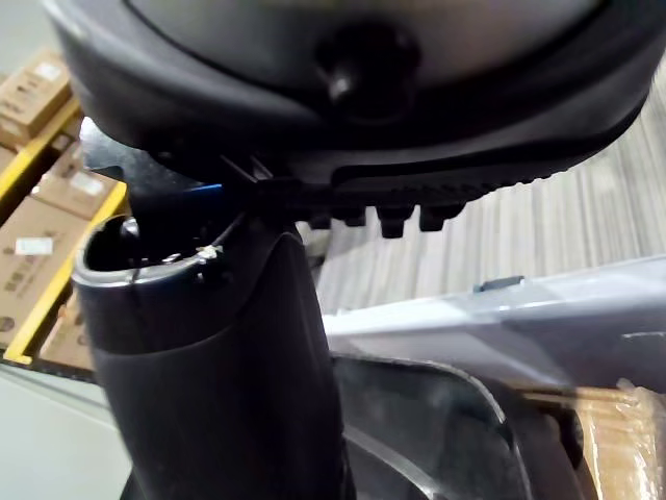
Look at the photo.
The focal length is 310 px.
Guess how far the spot at pixel (278,334) is from the lens.
[1] 30 millimetres
[2] 65 millimetres
[2] 65 millimetres
Compare the spot at pixel (588,326) with the spot at pixel (454,339): which one is closer to the camera?
[1] the spot at pixel (588,326)
[2] the spot at pixel (454,339)
[1] the spot at pixel (588,326)
What's the camera depth reading for the spot at pixel (260,271)?
[1] 62 millimetres
[2] 262 millimetres
[3] 127 millimetres
[1] 62 millimetres
